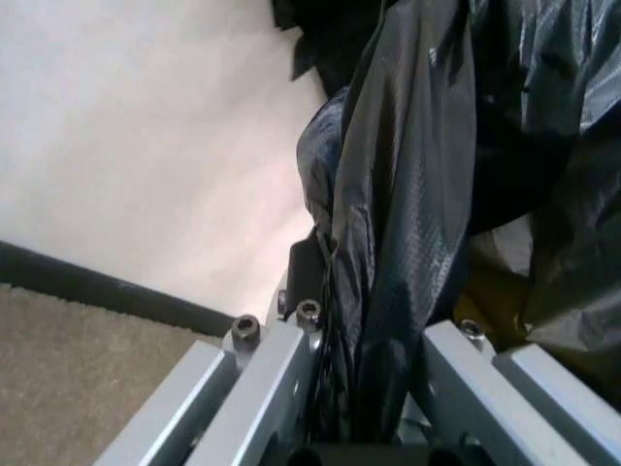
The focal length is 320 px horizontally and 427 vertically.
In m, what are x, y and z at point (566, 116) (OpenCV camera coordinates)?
(0.095, -0.033, 0.115)

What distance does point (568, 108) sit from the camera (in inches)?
4.46

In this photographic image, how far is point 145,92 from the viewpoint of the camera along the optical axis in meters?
0.28

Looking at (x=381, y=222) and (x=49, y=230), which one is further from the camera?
(x=49, y=230)

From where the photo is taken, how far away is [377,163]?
0.296 feet

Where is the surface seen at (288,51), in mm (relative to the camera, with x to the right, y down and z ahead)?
(-19, -130, 297)

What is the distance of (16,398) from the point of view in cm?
34.2

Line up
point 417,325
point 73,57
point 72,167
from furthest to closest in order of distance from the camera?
point 72,167 → point 73,57 → point 417,325

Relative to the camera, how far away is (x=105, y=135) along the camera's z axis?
0.966ft

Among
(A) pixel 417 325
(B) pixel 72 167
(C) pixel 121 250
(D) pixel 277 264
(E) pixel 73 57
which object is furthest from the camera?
(D) pixel 277 264

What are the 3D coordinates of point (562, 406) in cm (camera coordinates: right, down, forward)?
(5.2, 2.6, 6.4)

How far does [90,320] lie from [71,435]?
11.2cm

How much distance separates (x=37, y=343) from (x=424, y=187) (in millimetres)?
474

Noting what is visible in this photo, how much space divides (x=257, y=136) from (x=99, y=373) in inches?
12.76

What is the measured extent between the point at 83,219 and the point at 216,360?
359mm

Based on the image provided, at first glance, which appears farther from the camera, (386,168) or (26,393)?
(26,393)

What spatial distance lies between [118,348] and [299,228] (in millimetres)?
295

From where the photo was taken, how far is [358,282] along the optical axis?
0.09 m

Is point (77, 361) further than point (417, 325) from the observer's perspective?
Yes

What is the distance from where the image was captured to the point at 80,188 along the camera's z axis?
1.057 feet

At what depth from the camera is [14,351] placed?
0.35 m

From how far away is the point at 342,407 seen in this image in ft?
0.29

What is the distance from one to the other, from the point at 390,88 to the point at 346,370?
62mm
